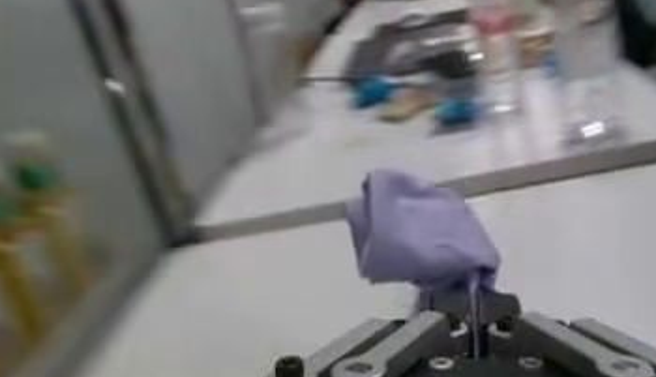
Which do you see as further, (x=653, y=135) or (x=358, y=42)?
(x=358, y=42)

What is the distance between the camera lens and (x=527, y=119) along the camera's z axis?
0.766m

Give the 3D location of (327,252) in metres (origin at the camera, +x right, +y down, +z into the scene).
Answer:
(0.002, 0.059, 0.588)

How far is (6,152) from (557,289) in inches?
23.14

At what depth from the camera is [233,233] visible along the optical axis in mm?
724

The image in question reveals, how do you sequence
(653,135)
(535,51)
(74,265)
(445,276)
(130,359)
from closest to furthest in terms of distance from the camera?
(445,276) → (130,359) → (653,135) → (74,265) → (535,51)

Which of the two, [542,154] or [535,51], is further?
[535,51]

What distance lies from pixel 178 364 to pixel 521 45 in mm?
794

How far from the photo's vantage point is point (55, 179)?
0.739 m

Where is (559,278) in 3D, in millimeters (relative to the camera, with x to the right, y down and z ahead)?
(175, 69, 450)

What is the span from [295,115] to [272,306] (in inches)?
18.19

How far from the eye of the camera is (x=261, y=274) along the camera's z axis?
586 millimetres

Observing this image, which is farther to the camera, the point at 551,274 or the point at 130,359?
the point at 130,359

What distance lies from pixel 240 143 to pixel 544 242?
8.008 ft

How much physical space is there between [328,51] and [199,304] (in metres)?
1.085

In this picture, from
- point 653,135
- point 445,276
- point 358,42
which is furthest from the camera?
point 358,42

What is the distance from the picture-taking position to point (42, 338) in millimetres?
682

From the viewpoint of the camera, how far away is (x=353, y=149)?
83.6 cm

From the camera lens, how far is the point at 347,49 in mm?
1509

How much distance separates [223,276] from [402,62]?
674mm

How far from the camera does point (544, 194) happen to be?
1.874 ft

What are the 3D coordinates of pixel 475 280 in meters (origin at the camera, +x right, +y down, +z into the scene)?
(0.060, 0.037, 0.246)

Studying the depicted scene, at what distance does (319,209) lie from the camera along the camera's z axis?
0.699 metres
